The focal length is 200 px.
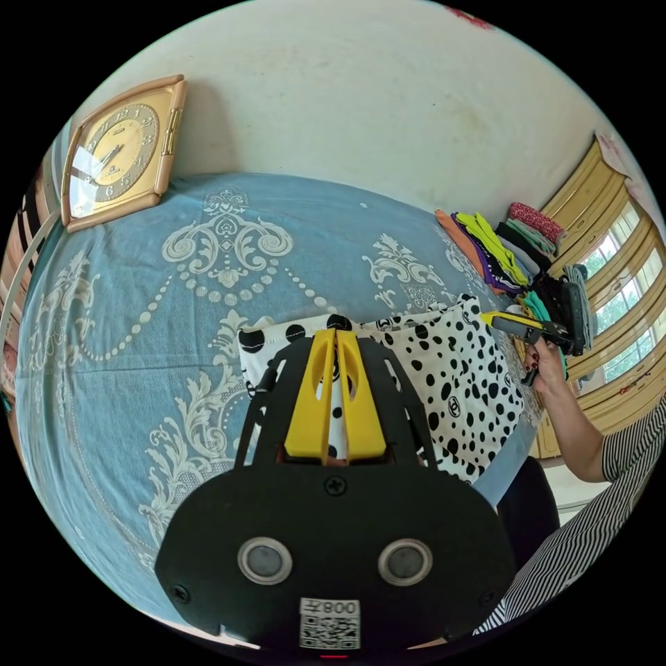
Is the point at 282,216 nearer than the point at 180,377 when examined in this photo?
No

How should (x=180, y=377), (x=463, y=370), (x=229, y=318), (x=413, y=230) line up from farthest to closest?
(x=413, y=230)
(x=463, y=370)
(x=229, y=318)
(x=180, y=377)

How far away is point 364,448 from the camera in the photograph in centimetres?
6.3

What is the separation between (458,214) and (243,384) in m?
1.218

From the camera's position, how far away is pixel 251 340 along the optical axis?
230 millimetres

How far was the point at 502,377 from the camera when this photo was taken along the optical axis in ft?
1.381

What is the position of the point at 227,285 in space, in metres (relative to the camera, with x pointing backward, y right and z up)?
(-0.326, -0.198, 0.101)

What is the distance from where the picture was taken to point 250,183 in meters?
0.485

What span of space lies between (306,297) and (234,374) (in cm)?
19.5

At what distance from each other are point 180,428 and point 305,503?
276 mm

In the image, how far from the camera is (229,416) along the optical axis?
0.241 metres

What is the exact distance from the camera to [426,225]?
77.7cm

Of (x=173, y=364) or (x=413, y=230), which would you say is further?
(x=413, y=230)

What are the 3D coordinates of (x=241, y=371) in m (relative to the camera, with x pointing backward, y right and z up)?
(-0.275, -0.141, -0.048)

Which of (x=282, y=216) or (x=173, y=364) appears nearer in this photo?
(x=173, y=364)

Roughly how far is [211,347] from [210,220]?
0.344m

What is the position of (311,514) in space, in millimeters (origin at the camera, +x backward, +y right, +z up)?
(-40, -6, -47)

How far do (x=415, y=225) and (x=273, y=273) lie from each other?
0.688 m

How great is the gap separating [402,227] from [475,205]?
84.2 centimetres

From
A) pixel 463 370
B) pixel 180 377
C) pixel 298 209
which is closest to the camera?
pixel 180 377

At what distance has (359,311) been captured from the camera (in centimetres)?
40.2

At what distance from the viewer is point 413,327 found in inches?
16.03

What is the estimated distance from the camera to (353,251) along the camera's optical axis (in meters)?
0.480
